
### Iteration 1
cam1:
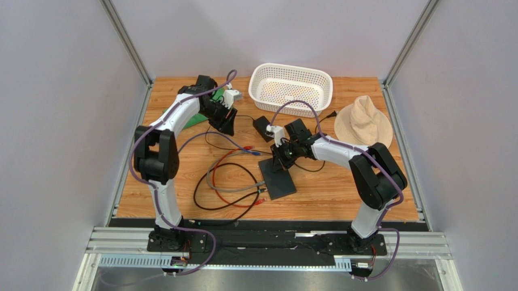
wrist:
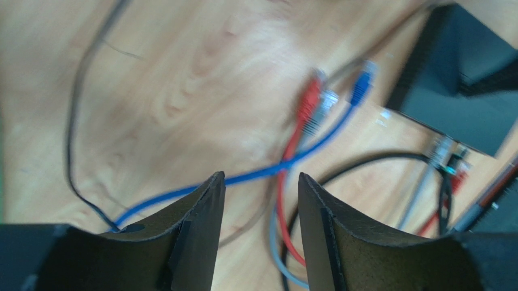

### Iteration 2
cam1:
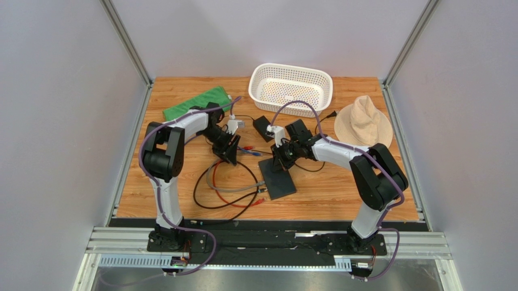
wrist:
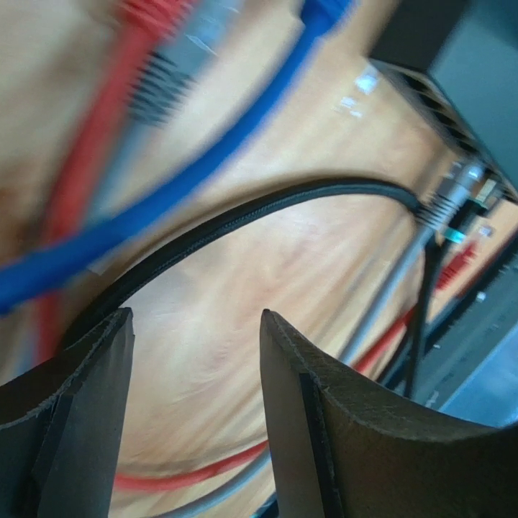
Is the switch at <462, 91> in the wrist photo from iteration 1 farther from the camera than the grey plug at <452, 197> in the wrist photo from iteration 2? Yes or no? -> yes
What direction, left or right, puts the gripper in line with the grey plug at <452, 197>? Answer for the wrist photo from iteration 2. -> right
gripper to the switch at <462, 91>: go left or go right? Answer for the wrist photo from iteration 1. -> right
